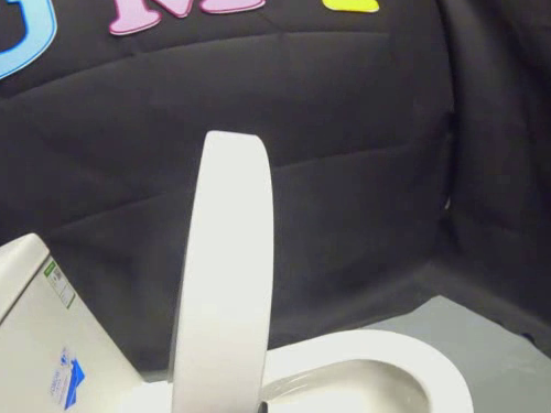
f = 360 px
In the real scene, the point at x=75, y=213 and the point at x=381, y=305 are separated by 103.0 cm, point to point.
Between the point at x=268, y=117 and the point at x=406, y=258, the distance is 71.6 cm.
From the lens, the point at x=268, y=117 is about 85.2 cm away.
